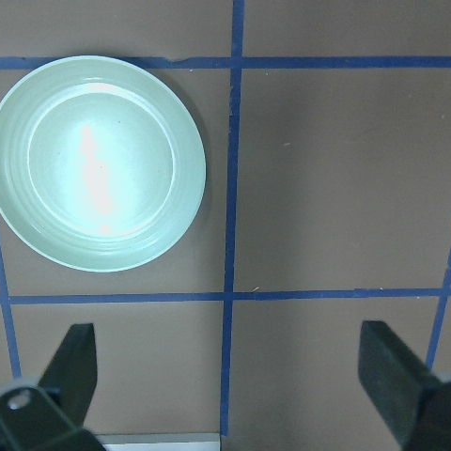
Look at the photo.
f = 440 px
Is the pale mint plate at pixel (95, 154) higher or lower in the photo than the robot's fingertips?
higher
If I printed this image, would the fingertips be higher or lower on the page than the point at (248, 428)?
higher
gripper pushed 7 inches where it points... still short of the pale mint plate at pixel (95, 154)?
yes
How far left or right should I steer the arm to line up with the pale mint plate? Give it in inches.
left: 4.4 inches
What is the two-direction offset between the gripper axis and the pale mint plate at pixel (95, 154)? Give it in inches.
left: 4.4 inches / up: 2.0 inches
